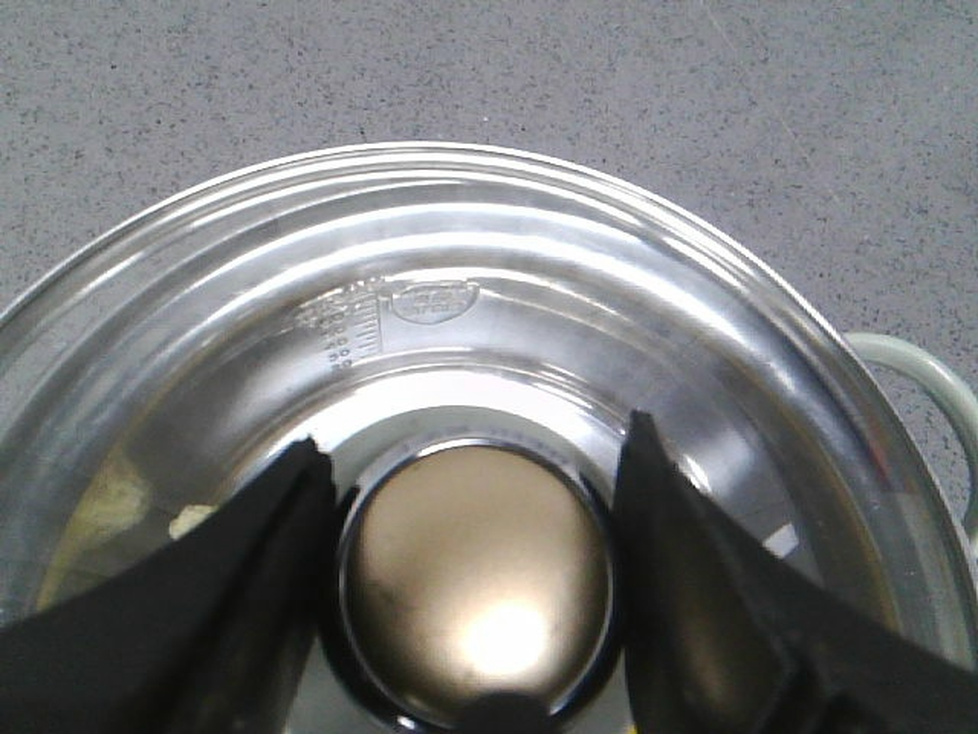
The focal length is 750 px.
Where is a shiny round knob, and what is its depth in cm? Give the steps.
Position in the image: (477, 558)
Edges: (343, 584), (612, 584)
Size in the image = 612 - 343 = 269 px
Actual size ≈ 3.7 cm
Depth = focal length * actual size / size in the image = 750 * 3.7 / 269 = 10.3 cm
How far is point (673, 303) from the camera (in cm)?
20.5
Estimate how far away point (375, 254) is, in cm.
19.7
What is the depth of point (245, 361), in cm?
19.5
